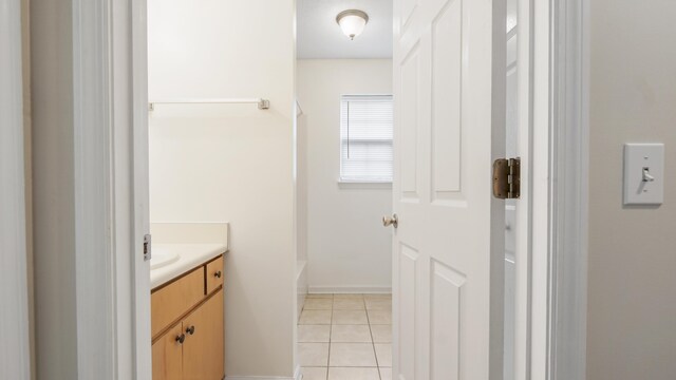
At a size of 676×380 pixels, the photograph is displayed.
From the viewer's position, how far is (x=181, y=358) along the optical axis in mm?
1172

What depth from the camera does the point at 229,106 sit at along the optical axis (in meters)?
1.66

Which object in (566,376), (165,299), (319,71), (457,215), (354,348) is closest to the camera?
(566,376)

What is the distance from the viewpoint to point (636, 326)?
54 cm

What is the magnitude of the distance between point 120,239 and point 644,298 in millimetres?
936

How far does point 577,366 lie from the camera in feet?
1.73

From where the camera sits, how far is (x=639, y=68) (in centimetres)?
53

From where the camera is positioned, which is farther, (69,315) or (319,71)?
(319,71)

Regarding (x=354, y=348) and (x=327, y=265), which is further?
(x=327, y=265)

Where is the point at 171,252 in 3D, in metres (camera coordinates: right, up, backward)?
(-0.72, -0.27, -1.34)

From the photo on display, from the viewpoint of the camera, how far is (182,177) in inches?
66.1

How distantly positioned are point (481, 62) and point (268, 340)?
1631mm

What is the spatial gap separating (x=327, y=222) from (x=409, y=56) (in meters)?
2.28

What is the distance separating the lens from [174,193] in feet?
5.53

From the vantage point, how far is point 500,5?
0.64 m

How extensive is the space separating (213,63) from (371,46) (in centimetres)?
180

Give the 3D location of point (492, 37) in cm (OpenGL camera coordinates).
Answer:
(33, 33, -66)

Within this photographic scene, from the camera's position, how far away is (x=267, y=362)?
1669 millimetres

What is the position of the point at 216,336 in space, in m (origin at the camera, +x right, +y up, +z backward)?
(-0.61, -0.73, -1.54)

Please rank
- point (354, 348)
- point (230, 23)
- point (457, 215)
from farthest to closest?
1. point (354, 348)
2. point (230, 23)
3. point (457, 215)

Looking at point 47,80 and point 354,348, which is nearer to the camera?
point 47,80

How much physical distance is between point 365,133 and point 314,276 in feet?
5.35

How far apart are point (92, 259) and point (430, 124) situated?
3.09 feet
